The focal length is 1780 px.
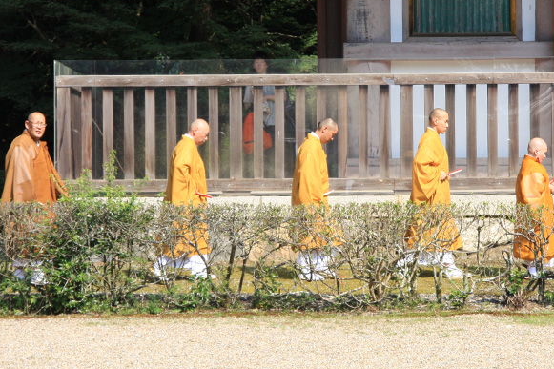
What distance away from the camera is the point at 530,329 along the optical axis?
12131mm

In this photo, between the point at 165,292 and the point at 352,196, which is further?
the point at 352,196

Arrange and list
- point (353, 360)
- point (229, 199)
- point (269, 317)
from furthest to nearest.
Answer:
point (229, 199)
point (269, 317)
point (353, 360)

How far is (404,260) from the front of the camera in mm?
13382

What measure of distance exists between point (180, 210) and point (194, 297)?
70 cm

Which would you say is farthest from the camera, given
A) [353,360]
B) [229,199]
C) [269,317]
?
[229,199]

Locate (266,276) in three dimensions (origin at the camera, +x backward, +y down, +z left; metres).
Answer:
(-13.38, 0.69, 0.08)

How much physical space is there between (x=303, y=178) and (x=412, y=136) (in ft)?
6.12

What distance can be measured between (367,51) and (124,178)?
3735mm

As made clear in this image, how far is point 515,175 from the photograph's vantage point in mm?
18462

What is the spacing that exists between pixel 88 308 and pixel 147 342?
73.2 inches

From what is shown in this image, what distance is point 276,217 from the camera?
44.1ft

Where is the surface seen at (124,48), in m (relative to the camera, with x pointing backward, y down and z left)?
(-38.27, -2.94, 3.29)

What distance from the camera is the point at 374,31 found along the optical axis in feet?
68.1

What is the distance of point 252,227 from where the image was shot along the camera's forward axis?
13414 millimetres

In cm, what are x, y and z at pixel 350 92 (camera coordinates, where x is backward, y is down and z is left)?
(-1845, -95, -76)

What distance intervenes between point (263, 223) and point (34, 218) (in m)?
1.74

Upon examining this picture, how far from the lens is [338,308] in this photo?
1345cm

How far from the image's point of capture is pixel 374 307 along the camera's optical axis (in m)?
13.4

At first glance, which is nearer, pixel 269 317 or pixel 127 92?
pixel 269 317

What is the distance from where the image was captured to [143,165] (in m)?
18.5

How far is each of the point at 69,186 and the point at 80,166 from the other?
7.62 feet

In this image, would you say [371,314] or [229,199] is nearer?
[371,314]
